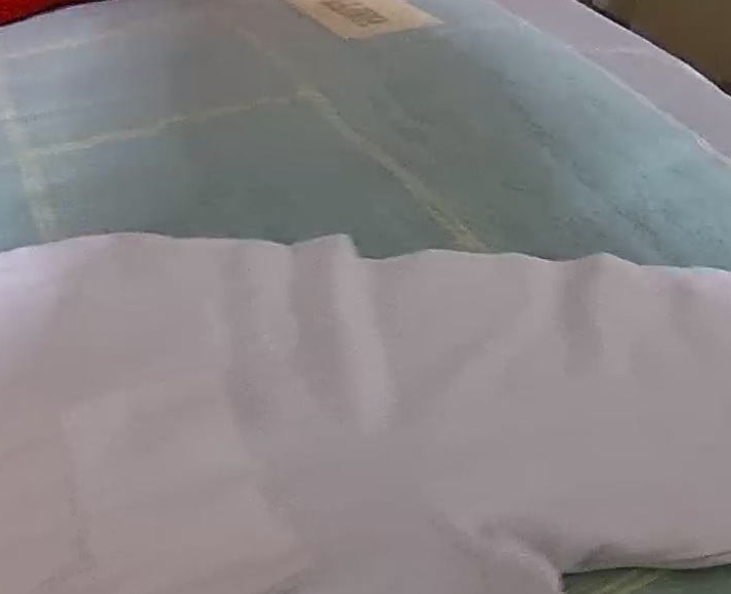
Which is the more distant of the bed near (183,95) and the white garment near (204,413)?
the bed
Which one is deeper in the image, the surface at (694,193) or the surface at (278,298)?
the surface at (694,193)
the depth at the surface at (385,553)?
~0.194 m
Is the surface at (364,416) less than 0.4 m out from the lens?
yep
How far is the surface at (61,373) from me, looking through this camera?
~0.234 m
